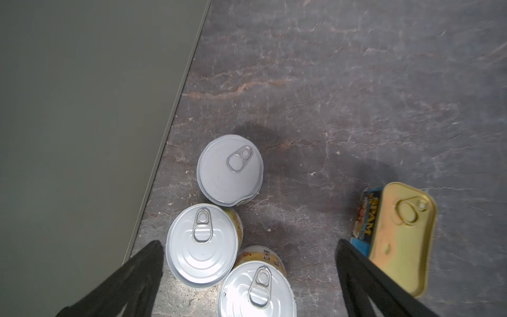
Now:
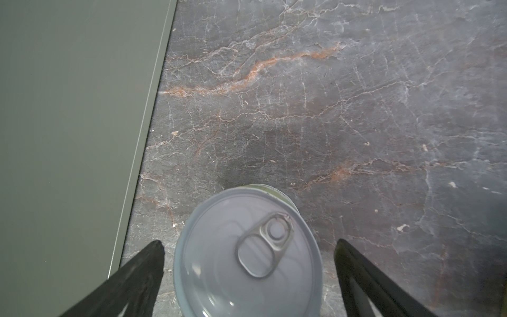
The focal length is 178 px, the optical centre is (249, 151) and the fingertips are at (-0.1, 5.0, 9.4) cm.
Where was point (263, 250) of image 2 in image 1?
[239, 160]
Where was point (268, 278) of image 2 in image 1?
[240, 171]
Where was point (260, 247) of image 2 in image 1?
[238, 159]
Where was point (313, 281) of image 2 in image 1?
[259, 173]
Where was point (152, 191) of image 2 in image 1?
[173, 151]
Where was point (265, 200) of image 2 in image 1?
[243, 141]
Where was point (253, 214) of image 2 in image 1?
[236, 146]
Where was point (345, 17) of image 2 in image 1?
[291, 65]
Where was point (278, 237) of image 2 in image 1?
[246, 155]
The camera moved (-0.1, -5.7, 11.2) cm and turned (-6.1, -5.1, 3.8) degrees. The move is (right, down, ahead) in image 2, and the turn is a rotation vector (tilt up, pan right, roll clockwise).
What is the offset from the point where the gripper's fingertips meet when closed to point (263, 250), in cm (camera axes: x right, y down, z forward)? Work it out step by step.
Same point in image 1: (239, 160)
Lens distortion: small
Without the rotation = (239, 160) rotated by (6.1, 5.1, -3.8) degrees = (255, 141)
Disparity in y = 141 - 250 = -109 px
Pixels from centre = 141 - 151 = -10 px
Depth = (focal length * move down - pixels from centre * move ahead) / disparity = (178 * (-5.7) - (-10) * 11.2) / (-109) = (-1014.6 - (-112)) / (-109) = -902.6 / (-109) = 8.3 cm
Right of the camera: about 0.6 cm
Down from the camera: about 4.3 cm
Offset = (right, down, depth) - fingertips = (0.6, 4.3, 8.3) - (-0.1, 5.0, 9.4) = (0.7, -0.7, -1.1) cm
Is that point where the fingertips would close? maybe
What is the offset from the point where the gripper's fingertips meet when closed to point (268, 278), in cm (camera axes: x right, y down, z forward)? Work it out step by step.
Same point in image 1: (240, 171)
Lens distortion: small
Without the rotation = (240, 171) rotated by (6.1, 5.1, -3.8) degrees = (257, 152)
Disparity in y = 152 - 278 = -126 px
Pixels from centre = 152 - 151 = 1 px
Depth = (focal length * move down - pixels from centre * move ahead) / disparity = (178 * (-5.7) - 1 * 11.2) / (-126) = (-1014.6 - 11.2) / (-126) = -1025.8 / (-126) = 8.1 cm
Right of the camera: about 0.9 cm
Down from the camera: about 5.4 cm
Offset = (right, down, depth) - fingertips = (0.9, 5.4, 8.1) - (-0.1, 5.0, 9.4) = (1.0, 0.4, -1.3) cm
Is that point where the fingertips would close? yes
